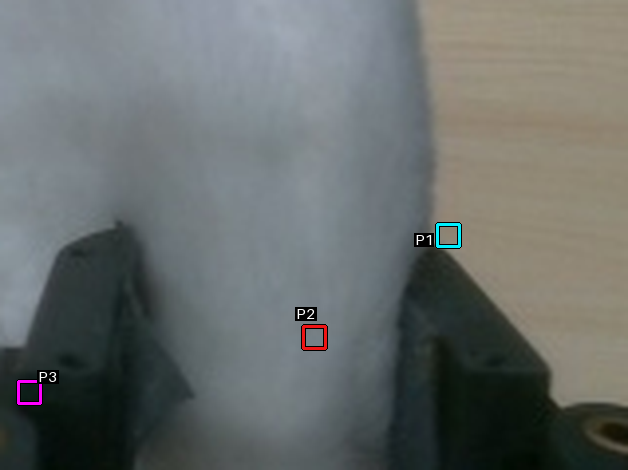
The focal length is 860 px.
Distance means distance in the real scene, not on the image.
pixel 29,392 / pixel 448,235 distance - 200mm
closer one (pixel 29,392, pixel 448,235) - Pixel 29,392
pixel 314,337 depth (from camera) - 86mm
